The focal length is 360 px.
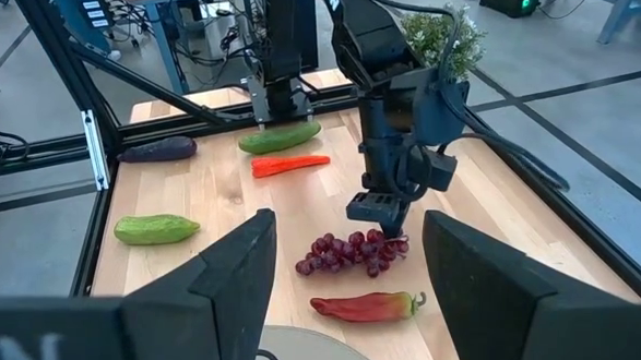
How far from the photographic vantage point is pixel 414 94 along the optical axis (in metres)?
0.36

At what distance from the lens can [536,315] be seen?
0.196 ft

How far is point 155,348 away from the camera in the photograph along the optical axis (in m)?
0.04

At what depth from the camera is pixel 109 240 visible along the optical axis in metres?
0.56

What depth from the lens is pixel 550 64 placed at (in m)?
2.72

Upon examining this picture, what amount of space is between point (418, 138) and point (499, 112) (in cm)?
222.0

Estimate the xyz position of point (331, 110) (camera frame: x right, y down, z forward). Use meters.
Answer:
(0.024, -0.158, 0.803)

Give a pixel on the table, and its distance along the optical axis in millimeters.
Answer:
(329,222), 574 millimeters

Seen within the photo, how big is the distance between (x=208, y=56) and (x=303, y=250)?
278.8 centimetres

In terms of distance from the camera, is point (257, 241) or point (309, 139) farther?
point (309, 139)

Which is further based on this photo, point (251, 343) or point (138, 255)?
point (138, 255)

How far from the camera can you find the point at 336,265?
488mm

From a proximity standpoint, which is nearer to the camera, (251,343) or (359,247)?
(251,343)

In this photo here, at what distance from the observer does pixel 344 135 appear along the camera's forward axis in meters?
0.74

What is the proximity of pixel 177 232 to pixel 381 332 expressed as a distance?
0.33m

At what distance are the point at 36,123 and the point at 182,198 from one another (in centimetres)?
253.2

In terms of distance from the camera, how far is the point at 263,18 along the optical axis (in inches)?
24.02

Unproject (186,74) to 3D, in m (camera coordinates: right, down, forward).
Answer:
(-1.020, -0.800, 2.630)
